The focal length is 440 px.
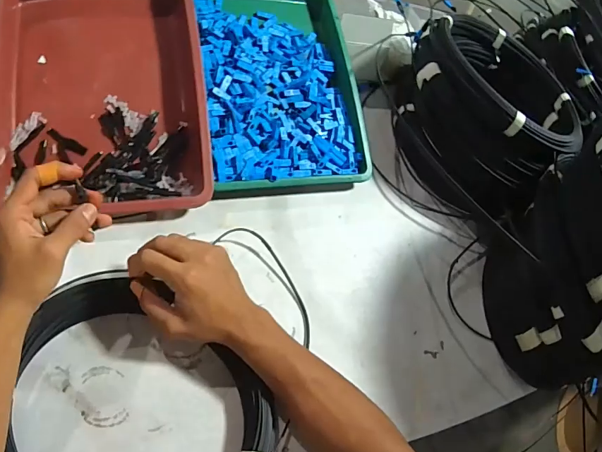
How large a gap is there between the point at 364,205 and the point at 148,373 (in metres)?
0.359

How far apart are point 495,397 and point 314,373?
303 mm

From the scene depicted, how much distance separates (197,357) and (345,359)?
17.6 cm

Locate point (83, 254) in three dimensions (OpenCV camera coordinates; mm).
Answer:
(-242, 33, 443)

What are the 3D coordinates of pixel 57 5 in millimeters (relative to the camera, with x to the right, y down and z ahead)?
(-313, -316, 478)

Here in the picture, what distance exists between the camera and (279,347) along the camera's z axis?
39.9 cm

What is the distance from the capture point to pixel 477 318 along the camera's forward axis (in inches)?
22.56

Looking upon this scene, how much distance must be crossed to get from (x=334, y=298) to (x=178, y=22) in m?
0.422

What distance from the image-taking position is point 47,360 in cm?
37.6

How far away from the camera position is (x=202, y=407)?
41.6cm

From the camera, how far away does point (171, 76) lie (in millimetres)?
534

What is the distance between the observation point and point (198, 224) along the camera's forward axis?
0.514m

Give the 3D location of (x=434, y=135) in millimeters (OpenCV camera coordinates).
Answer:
(200, -125, 601)

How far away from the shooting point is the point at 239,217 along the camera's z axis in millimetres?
535

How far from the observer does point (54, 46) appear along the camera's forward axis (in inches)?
18.70

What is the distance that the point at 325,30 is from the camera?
0.622 meters

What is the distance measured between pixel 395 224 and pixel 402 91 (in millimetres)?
222
